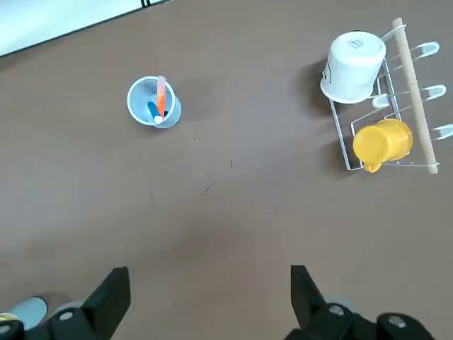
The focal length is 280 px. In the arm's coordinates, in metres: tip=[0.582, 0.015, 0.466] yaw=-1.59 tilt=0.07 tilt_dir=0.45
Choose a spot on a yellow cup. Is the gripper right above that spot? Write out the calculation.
Yellow cup: at (386, 141)
Going straight down, the gripper lands at: (230, 184)
Error right in the picture ≈ 0.251 m
Error up in the picture ≈ 0.086 m
Picture right, in the arm's axes = (cos(yaw), sin(yaw)) = (cos(-1.59), sin(-1.59)) = (-0.019, -1.000)
Picture up, in the arm's axes = (-sin(yaw), cos(yaw)) = (1.000, -0.019)
Move = error right * picture right + error up * picture up = 0.251 * (-0.019, -1.000) + 0.086 * (1.000, -0.019) = (0.081, -0.253) m
Target = tip + move = (0.582, 0.015) + (0.081, -0.253) = (0.663, -0.238) m
Distance to move = sqrt(0.081^2 + (-0.253)^2) = 0.266 m
Lined up (within 0.02 m)? 0.266 >= 0.02, so no
